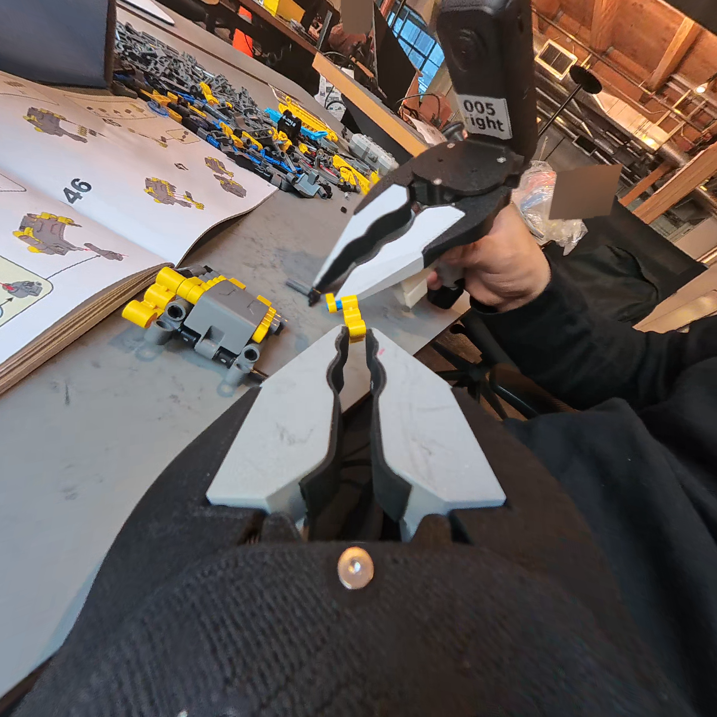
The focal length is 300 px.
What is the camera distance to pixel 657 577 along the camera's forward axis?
0.113m

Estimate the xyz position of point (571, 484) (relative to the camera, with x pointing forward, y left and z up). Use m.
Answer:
(0.159, -0.113, -0.066)

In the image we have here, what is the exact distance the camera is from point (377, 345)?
0.116 meters

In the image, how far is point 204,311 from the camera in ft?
0.396

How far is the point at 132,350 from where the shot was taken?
0.116m

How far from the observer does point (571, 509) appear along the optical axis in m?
0.062

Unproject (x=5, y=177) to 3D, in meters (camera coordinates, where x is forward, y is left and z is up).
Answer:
(0.118, 0.139, 0.071)

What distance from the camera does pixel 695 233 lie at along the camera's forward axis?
4.728 metres

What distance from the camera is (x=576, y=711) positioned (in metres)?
0.037

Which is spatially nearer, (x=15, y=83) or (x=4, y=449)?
(x=4, y=449)

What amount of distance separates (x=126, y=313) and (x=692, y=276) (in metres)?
1.672

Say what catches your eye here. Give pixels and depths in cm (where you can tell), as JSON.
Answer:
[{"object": "open instruction booklet", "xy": [115, 186], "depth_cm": 15.1}, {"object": "blue pin", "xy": [339, 305]}, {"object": "grey tabletop", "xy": [97, 407], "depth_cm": 9.8}]

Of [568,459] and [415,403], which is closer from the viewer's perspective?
[415,403]

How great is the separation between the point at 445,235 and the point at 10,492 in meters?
0.213

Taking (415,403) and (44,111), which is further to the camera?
(44,111)

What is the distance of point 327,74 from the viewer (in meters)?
0.769

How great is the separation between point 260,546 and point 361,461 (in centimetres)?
8.9

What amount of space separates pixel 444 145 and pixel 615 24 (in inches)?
300.41
